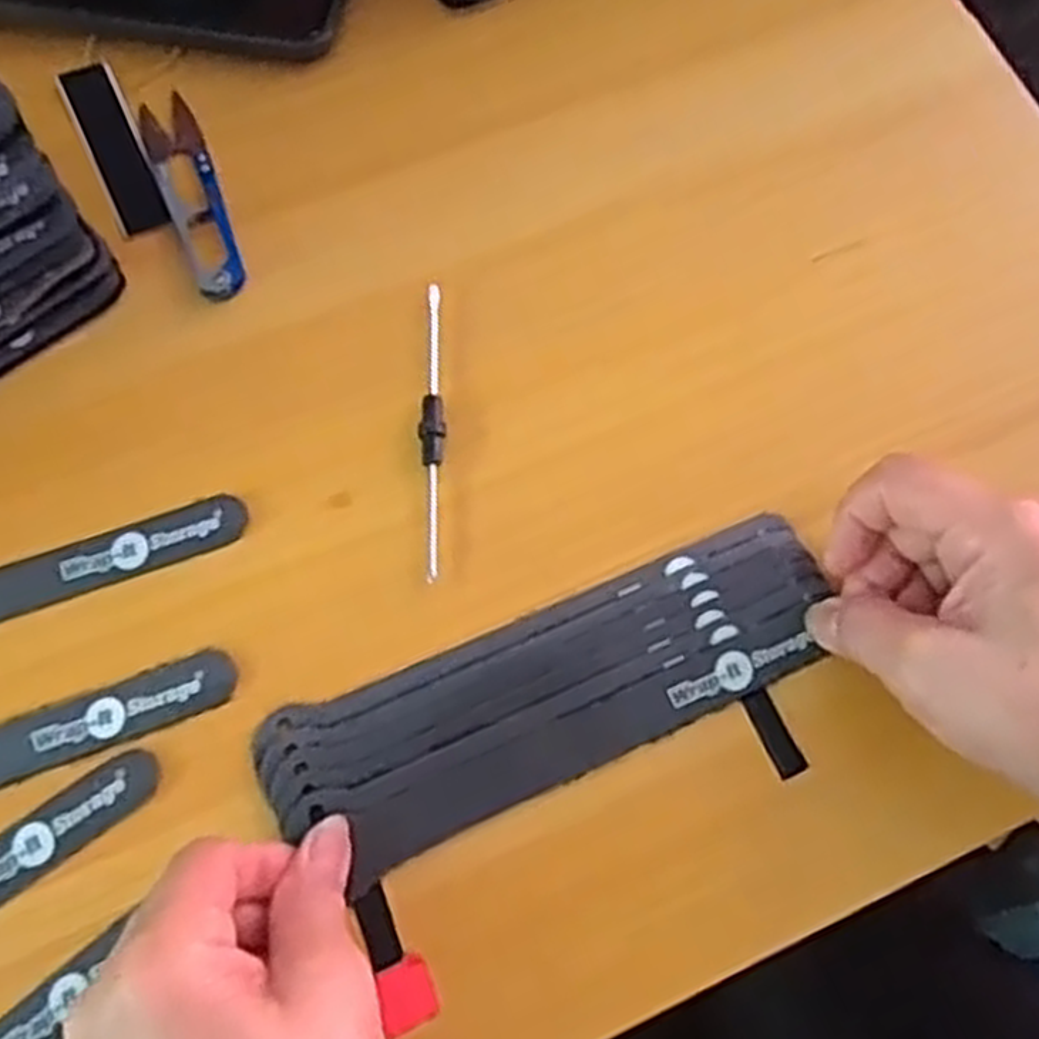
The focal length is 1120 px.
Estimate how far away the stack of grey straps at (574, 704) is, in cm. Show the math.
Endpoints: (277, 825), (813, 558)
True size ≈ 20.5 cm
Size in the image = √((813 − 277)² + (825 − 558)²) = 599 px
Depth = focal length × true size ÷ size in the image = 1120 × 20.5 ÷ 599 = 38.3 cm
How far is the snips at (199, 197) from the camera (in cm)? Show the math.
Endpoints: (146, 105), (223, 302)
True size ≈ 8.5 cm
Size in the image = √((223 − 146)² + (302 − 105)²) = 212 px
Depth = focal length × true size ÷ size in the image = 1120 × 8.5 ÷ 212 = 44.9 cm
